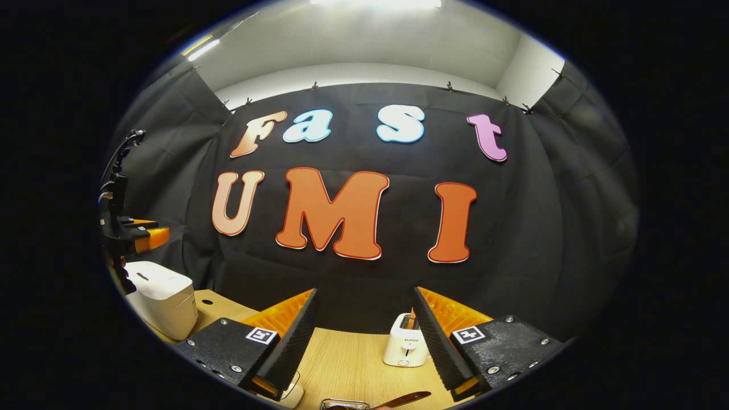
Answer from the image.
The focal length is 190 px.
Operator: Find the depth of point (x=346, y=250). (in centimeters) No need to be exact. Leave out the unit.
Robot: 60
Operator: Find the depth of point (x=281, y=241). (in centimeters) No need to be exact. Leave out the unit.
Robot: 62
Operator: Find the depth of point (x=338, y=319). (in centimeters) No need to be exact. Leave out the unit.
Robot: 59
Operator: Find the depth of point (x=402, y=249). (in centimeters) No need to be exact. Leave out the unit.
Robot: 60
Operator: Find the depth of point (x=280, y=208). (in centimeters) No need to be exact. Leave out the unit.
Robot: 65
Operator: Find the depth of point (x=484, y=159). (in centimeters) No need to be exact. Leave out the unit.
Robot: 64
